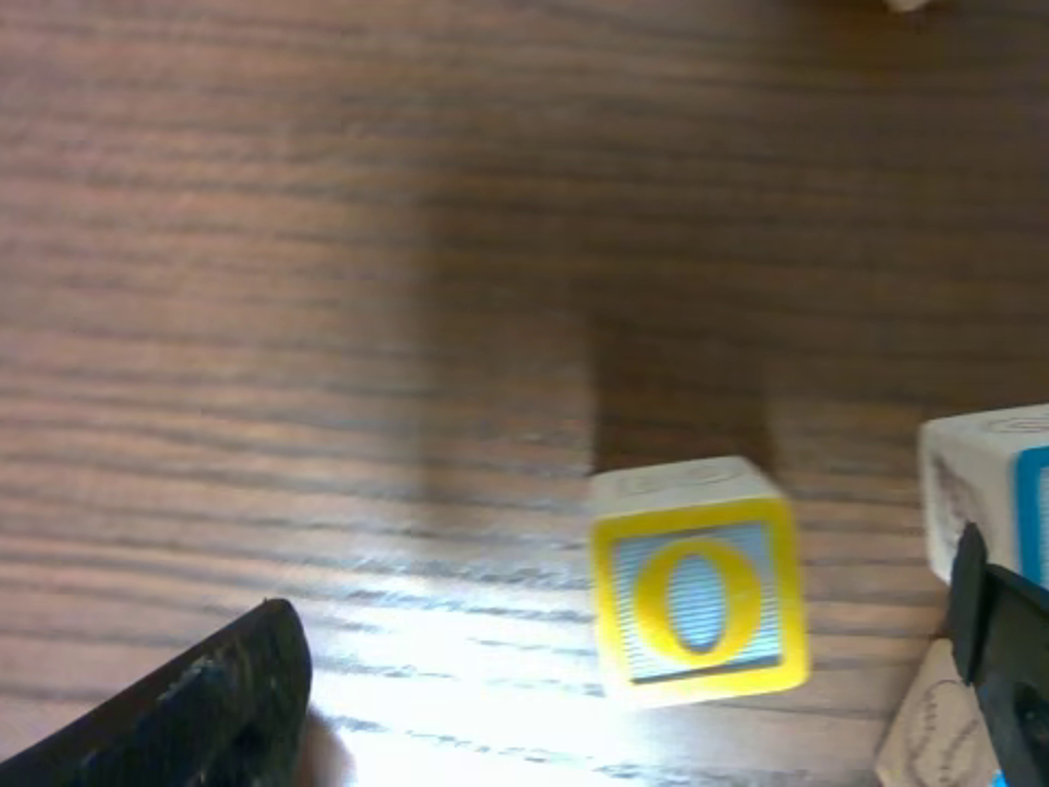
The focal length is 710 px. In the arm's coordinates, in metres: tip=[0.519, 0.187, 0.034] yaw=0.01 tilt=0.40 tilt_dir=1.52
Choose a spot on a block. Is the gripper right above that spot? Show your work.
Block: at (696, 560)
Spot straight below the gripper: (611, 633)
Error right in the image ≈ 0.012 m
Error up in the image ≈ 0.010 m
Image right, in the arm's axes = (cos(yaw), sin(yaw)) = (cos(0.01), sin(0.01)) = (1.000, 0.010)
Image up, in the arm's axes = (-sin(yaw), cos(yaw)) = (-0.010, 1.000)
Move = error right * image right + error up * image up = 0.012 * (1.000, 0.010) + 0.010 * (-0.010, 1.000) = (0.012, 0.010) m
Goal = tip + move = (0.519, 0.187) + (0.012, 0.010) = (0.531, 0.197) m
Length of the move = sqrt(0.012^2 + 0.010^2) = 0.016 m
Lined up (within 0.02 m)? 0.016 < 0.02, so yes
